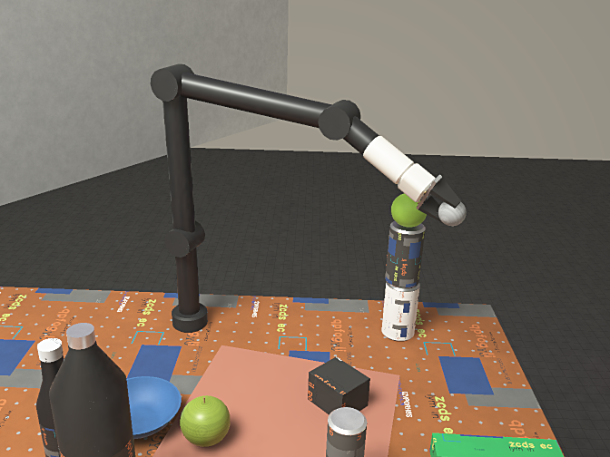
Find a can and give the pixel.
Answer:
(399,312)

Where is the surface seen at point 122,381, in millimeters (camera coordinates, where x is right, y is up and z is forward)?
(-216, -182, 721)

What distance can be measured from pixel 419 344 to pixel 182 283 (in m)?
0.489

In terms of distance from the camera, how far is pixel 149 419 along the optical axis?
0.996m

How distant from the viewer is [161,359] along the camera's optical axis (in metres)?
1.153

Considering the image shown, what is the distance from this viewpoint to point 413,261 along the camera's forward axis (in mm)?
1153

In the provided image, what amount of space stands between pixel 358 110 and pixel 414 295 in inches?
15.24

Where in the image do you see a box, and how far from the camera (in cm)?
[338, 386], 100.1 cm

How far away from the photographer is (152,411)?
3.327ft

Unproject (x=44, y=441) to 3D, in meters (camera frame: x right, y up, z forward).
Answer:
(-0.360, -0.294, 0.837)

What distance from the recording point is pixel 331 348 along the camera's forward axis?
3.942ft

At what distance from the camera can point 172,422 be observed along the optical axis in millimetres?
1001

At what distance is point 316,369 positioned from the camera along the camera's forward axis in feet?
3.413

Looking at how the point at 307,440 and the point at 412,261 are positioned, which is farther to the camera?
the point at 412,261

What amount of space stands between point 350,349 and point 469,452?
34.2 cm

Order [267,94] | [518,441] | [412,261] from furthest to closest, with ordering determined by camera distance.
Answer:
[412,261], [267,94], [518,441]

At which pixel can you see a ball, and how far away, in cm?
[452, 214], 94.6 cm

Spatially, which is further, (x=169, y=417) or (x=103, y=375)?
(x=169, y=417)

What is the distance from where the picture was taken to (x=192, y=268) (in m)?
1.194

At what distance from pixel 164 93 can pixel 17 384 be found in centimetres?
57.6
